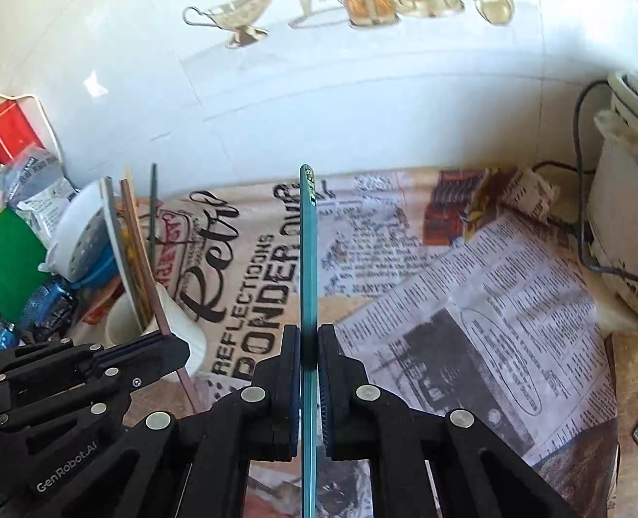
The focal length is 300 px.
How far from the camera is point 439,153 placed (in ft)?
1.158

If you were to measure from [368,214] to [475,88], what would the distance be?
0.222 metres

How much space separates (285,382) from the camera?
0.270ft

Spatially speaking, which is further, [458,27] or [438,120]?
[438,120]

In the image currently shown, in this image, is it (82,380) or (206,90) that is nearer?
(82,380)

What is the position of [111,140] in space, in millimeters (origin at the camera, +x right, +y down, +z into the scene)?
(-355, -207, 404)

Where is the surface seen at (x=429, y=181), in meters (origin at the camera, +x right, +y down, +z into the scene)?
(0.139, -0.096, 0.353)

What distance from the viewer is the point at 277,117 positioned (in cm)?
35.4

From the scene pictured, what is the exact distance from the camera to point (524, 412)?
196 mm

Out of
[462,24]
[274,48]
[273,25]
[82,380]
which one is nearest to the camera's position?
[82,380]

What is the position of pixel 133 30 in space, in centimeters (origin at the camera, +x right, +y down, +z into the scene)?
(-23.8, -30.4, 25.3)

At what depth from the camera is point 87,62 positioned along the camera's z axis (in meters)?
0.282

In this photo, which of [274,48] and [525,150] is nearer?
[274,48]

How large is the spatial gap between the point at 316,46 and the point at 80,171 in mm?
528

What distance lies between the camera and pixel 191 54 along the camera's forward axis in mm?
289

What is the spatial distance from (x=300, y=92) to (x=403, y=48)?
135 millimetres

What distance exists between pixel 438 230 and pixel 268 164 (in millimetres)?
250

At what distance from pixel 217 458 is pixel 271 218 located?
41.8 centimetres

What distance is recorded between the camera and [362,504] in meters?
0.188

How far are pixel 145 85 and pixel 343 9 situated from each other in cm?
28.6

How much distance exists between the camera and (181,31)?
0.263 metres

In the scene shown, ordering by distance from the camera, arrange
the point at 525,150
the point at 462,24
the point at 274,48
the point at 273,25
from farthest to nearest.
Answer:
1. the point at 525,150
2. the point at 274,48
3. the point at 273,25
4. the point at 462,24

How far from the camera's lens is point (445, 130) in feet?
1.069
